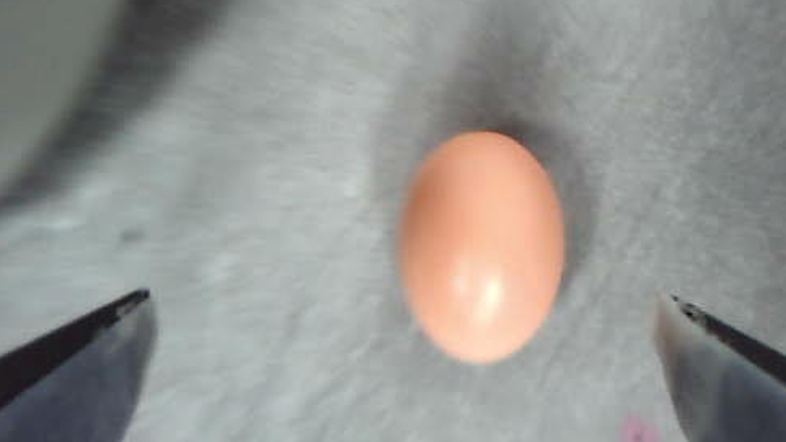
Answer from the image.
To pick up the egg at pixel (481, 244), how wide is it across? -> 4.2 cm
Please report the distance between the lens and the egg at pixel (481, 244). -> 17.6 cm
